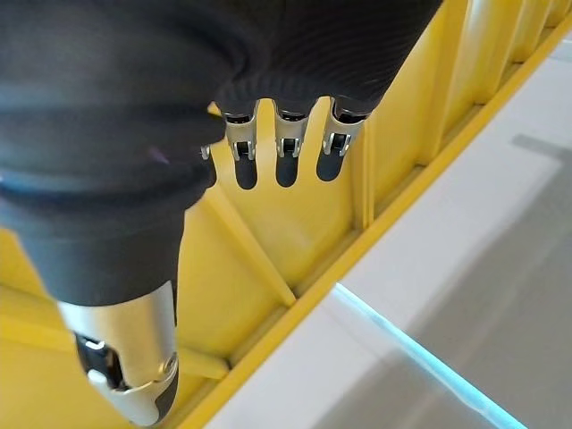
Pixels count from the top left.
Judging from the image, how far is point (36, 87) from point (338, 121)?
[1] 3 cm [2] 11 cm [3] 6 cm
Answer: 2
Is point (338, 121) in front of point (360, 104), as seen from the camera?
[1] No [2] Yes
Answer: 1
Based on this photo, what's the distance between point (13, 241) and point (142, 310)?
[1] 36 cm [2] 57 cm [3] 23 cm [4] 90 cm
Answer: 3
